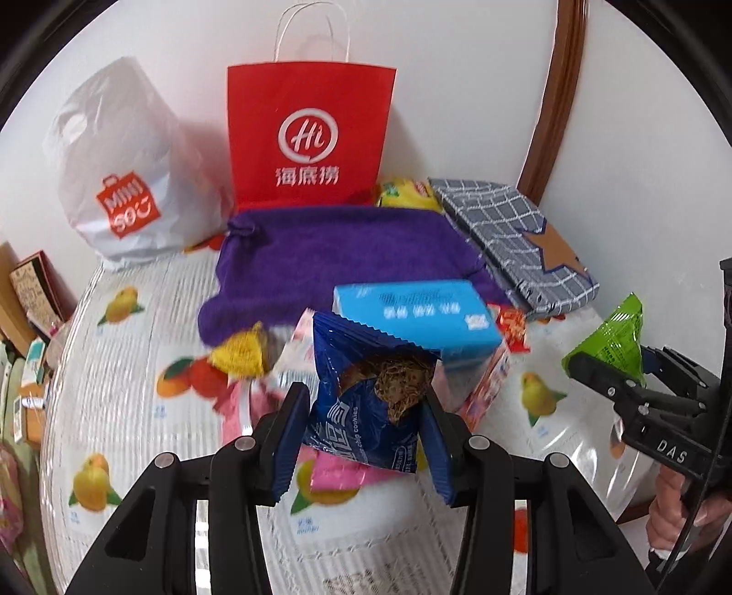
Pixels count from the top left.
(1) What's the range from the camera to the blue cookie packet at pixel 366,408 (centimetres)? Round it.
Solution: ~10 centimeters.
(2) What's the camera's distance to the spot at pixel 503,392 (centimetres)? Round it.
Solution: ~28 centimeters.
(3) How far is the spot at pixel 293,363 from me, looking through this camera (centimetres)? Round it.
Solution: ~21 centimeters.
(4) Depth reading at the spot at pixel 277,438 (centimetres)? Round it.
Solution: ~8 centimeters.
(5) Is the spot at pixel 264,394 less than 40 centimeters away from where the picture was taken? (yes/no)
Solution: Yes.
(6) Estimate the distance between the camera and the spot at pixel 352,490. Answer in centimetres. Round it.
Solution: ~20 centimeters.
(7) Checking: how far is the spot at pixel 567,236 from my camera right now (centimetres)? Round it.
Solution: ~55 centimeters.
